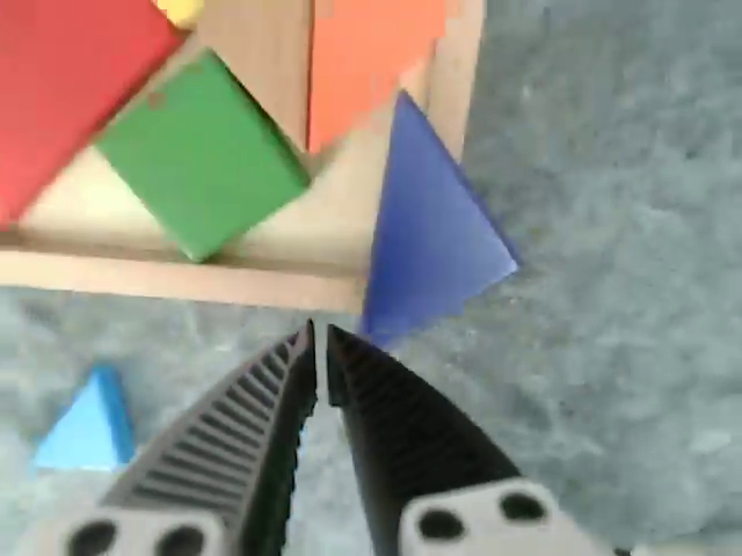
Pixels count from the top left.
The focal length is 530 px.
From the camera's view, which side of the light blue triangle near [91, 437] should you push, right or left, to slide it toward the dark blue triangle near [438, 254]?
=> Left.
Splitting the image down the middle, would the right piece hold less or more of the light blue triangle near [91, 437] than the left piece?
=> Less.
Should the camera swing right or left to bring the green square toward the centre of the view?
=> Left.
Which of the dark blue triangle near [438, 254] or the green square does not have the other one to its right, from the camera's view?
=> The dark blue triangle.
